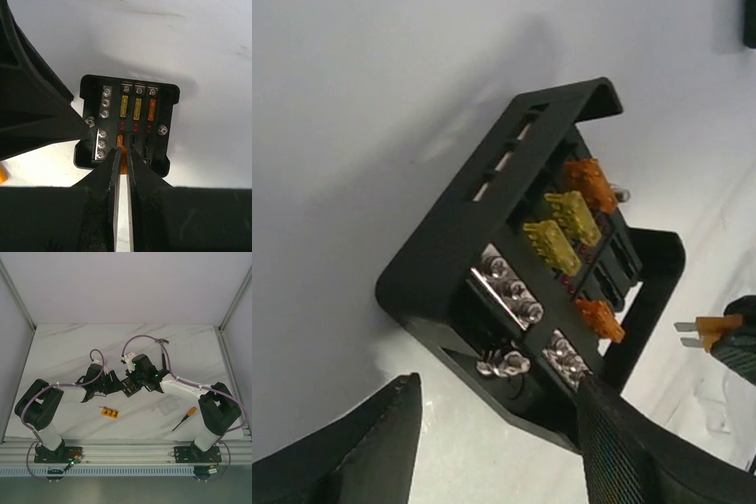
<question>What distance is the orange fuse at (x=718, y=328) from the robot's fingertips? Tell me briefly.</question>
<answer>The orange fuse at (x=718, y=328) is located 6.8 cm from the end effector's fingertips.</answer>
